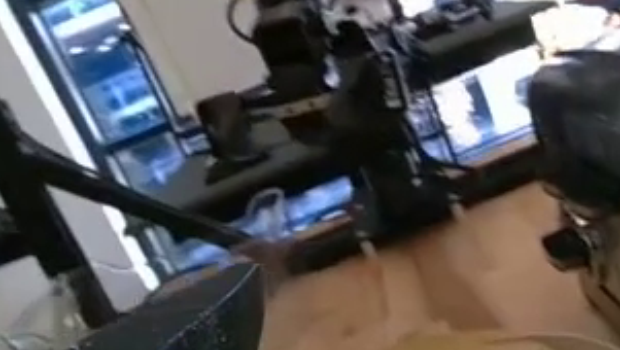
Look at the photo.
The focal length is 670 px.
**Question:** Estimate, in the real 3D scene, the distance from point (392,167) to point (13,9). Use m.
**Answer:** ~3.49 meters

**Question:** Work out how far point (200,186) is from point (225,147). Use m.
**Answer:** ~0.62 meters

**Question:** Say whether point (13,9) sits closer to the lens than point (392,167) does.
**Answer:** no

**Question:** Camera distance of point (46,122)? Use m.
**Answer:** ~3.67 meters

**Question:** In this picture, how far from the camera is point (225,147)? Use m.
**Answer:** ~0.59 meters

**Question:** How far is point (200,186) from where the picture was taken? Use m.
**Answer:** ~1.19 meters

